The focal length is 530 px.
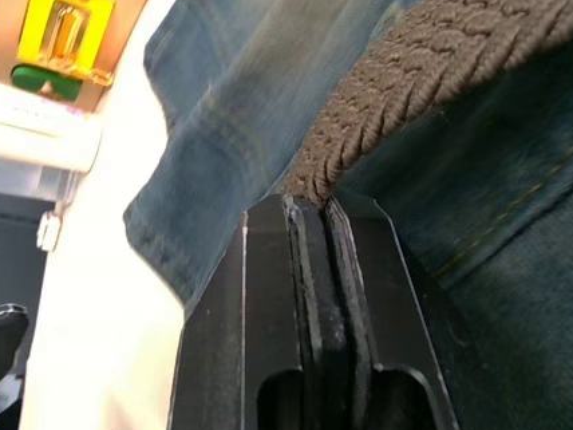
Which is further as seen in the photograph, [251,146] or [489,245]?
[251,146]

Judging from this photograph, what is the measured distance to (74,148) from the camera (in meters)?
0.561

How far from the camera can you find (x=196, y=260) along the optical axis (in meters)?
0.214

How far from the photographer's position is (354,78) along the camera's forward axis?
88mm

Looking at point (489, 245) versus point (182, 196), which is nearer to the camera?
point (489, 245)

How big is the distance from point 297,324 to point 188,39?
315 millimetres

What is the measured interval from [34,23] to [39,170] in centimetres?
17.6

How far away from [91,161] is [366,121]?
0.550m

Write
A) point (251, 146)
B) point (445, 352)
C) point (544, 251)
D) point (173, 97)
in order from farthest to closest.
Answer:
point (173, 97)
point (251, 146)
point (544, 251)
point (445, 352)

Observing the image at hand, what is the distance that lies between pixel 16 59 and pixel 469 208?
572 millimetres

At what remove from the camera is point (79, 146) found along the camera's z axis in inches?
22.16

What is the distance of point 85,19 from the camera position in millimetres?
505

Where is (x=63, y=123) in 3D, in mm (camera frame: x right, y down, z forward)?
(-233, -95, 541)

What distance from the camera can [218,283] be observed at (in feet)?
0.221

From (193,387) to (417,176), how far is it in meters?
0.060

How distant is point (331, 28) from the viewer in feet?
0.561

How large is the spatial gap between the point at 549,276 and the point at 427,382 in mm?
36

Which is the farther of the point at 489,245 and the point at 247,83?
the point at 247,83

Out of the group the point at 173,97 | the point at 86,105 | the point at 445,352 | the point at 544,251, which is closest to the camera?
the point at 445,352

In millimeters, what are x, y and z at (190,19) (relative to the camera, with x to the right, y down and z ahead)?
(-64, -130, 344)

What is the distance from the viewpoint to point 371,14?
151 millimetres

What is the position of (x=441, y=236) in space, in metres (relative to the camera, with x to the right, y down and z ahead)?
(0.027, 0.004, 0.095)

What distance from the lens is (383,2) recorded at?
147 millimetres
